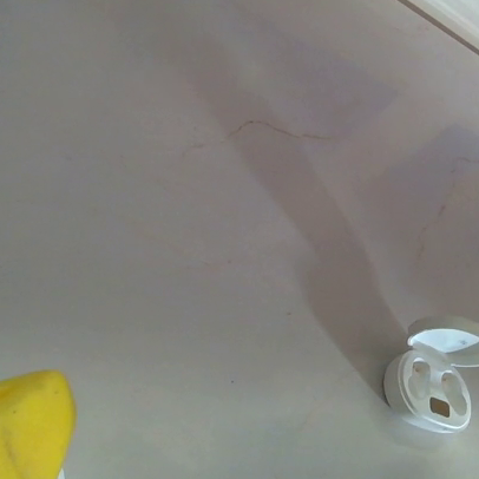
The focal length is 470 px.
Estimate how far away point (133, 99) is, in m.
0.26
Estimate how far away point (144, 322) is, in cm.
20.2
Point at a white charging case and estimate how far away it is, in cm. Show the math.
Pixel: (425, 385)
Opposite edges: (413, 424), (467, 319)
Apparent size = sqrt((467 - 413)**2 + (424 - 319)**2) = 118 px
Real size ~ 6.4 cm
Distance from the camera = focal length * real size / apparent size = 470 * 6.4 / 118 = 25.5 cm
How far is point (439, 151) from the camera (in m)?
0.44
